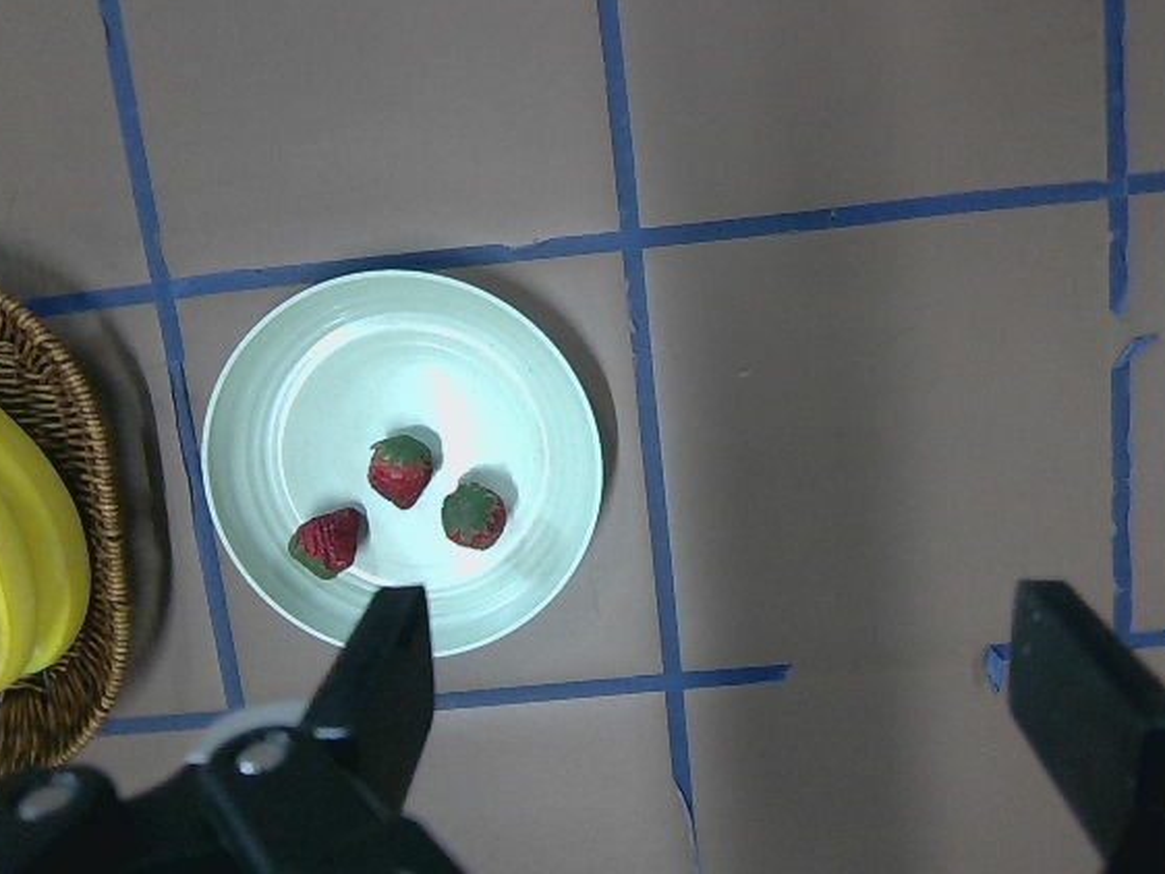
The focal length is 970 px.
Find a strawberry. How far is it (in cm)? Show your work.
Location: (399, 475)
Edges: (382, 495), (414, 440)
Span in pixels = sqrt((414 - 382)^2 + (495 - 440)^2) = 64 px
Actual span ≈ 3.1 cm
Depth = focal length * actual span / span in pixels = 970 * 3.1 / 64 = 47.0 cm
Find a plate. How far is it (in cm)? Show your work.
Location: (376, 355)
Edges: (205, 440), (602, 482)
Span in pixels = sqrt((602 - 205)^2 + (482 - 440)^2) = 399 px
Actual span ≈ 20.0 cm
Depth = focal length * actual span / span in pixels = 970 * 20.0 / 399 = 48.6 cm
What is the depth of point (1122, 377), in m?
0.493
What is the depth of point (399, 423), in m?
0.500
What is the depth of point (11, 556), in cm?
44.4
